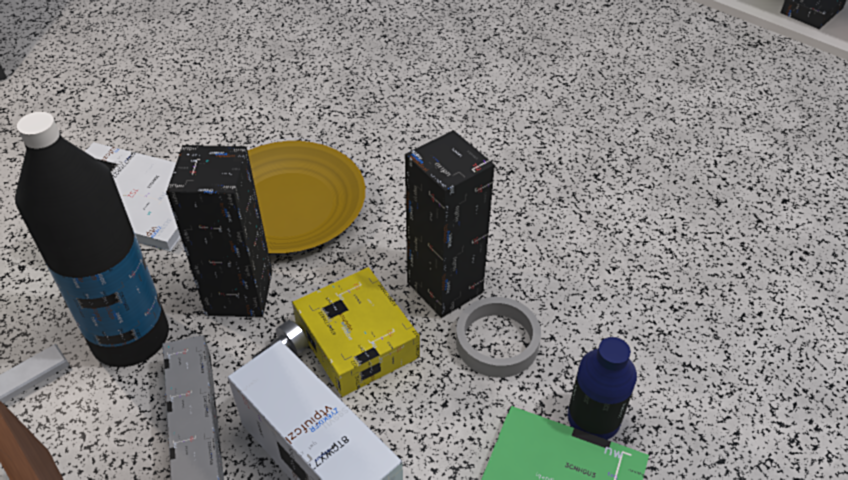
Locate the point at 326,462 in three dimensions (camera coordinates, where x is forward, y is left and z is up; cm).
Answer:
(73.4, 8.7, -19.8)

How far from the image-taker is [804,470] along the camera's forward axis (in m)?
0.83

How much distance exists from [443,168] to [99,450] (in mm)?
453

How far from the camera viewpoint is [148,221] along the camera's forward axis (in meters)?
1.03

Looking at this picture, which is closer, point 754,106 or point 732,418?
point 732,418

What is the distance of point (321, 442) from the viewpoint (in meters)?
0.75

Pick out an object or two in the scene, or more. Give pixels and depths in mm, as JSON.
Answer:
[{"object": "bottle", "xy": [602, 389], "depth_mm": 787}]

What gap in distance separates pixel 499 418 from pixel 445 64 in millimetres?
624

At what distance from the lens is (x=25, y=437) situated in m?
0.71

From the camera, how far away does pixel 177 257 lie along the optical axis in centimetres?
101.9

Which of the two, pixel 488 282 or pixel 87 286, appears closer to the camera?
pixel 87 286

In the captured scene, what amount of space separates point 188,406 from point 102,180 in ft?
0.79

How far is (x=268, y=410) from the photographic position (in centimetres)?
77.0

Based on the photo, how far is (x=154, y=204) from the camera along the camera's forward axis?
105.4 centimetres

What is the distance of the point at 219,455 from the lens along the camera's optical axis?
82.2cm

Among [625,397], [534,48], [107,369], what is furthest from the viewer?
[534,48]

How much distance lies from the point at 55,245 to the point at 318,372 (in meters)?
0.30

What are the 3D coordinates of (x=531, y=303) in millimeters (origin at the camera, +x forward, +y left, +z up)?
(972, -127, -75)
